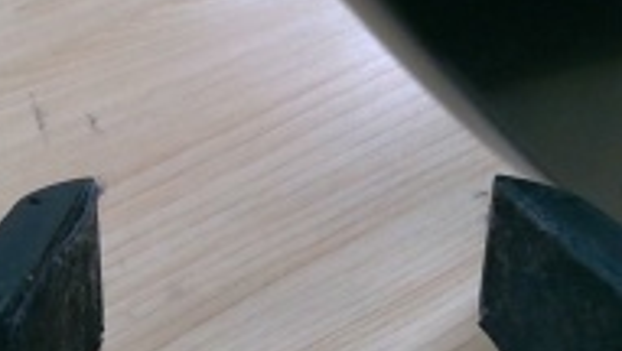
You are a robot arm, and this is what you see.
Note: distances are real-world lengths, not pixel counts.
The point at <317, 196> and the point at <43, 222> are 16.8 cm apart.
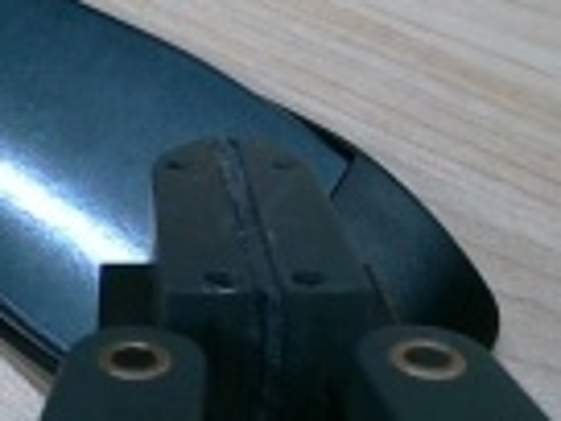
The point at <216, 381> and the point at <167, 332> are 0.7 cm apart.
